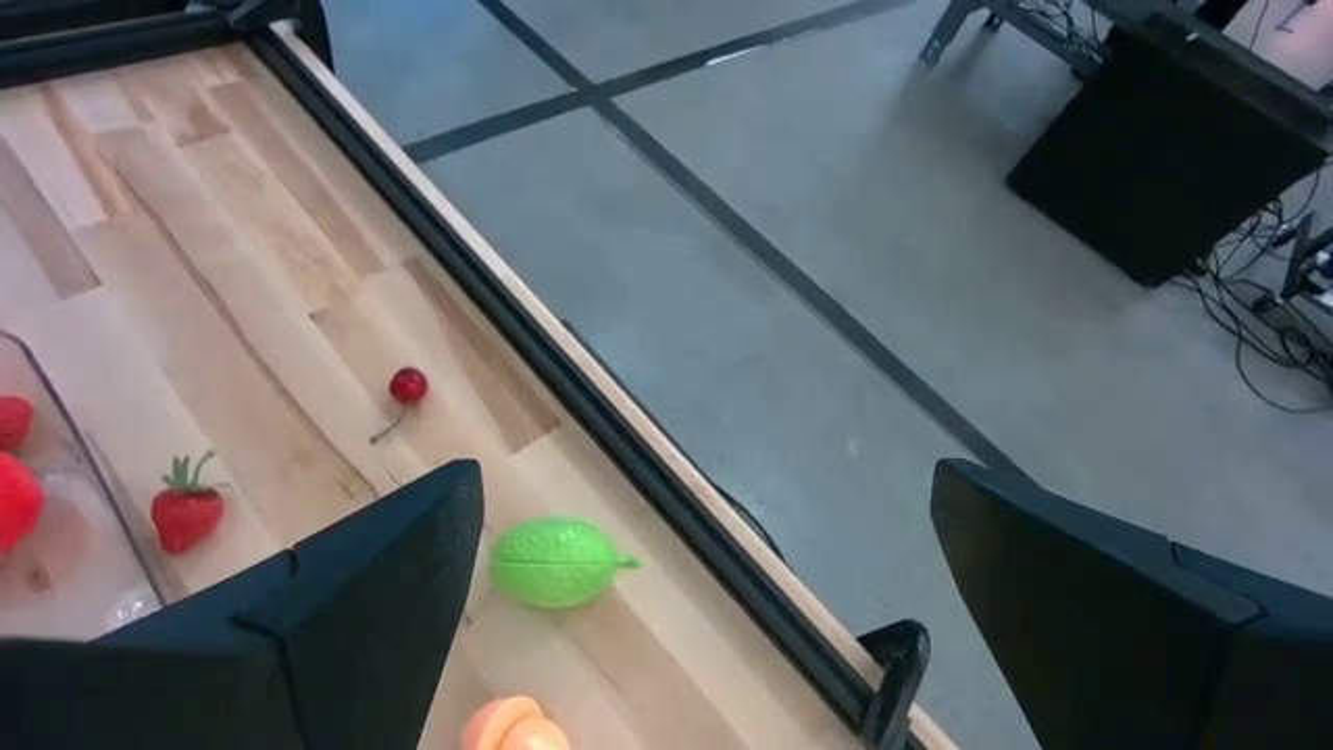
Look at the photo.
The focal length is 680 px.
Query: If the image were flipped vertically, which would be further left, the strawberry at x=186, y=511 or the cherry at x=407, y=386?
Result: The strawberry
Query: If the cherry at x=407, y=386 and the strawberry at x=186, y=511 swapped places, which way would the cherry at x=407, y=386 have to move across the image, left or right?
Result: Left
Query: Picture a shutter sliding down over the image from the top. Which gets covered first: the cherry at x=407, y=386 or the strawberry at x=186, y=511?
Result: The cherry
